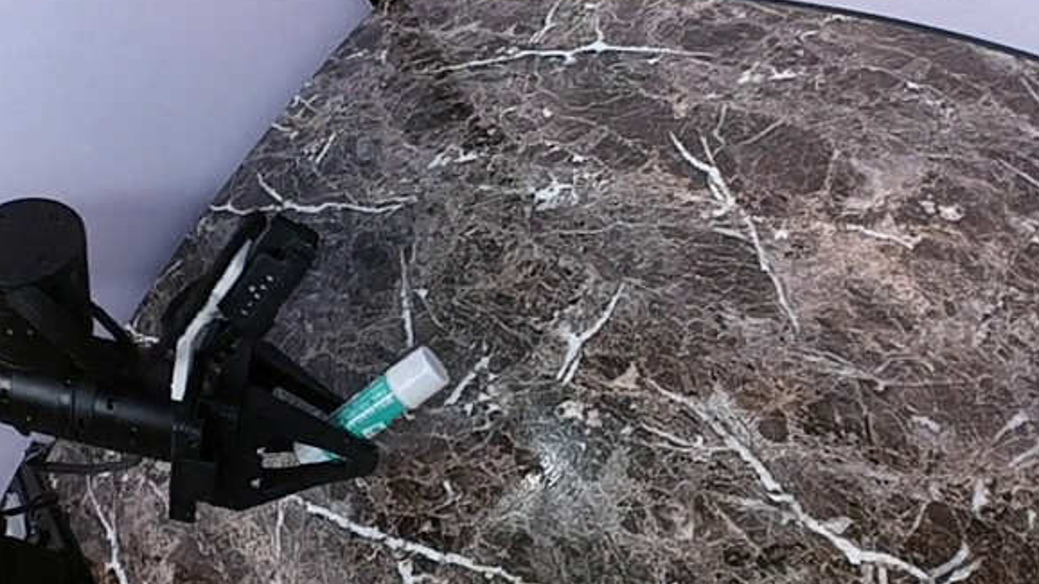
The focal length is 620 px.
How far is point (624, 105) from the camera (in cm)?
42.2
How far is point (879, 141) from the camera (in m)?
0.313
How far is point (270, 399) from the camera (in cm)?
28.0
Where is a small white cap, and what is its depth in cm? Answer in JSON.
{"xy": [419, 376], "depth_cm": 29.9}
